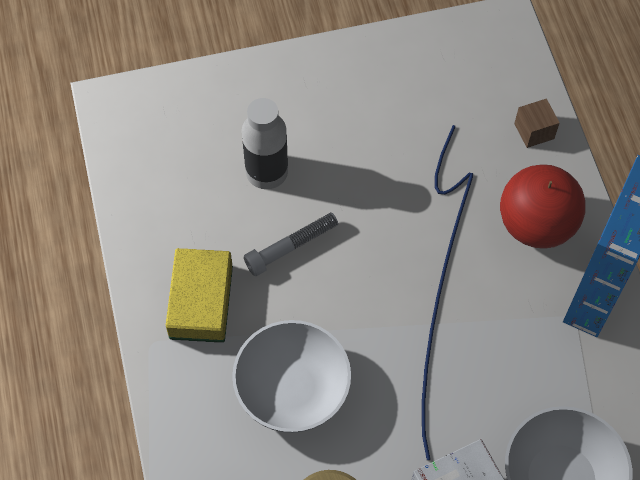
- viewer distance to the bowl seen at (291, 376): 47 inches.
- which farther the cube seen at (536, 123) or the box seen at (609, 261): The cube.
- depth at the bottle seen at (265, 145): 48 inches.
- estimated depth of the spot at pixel (261, 240): 50 inches.
- depth at the spot at pixel (198, 120): 52 inches.
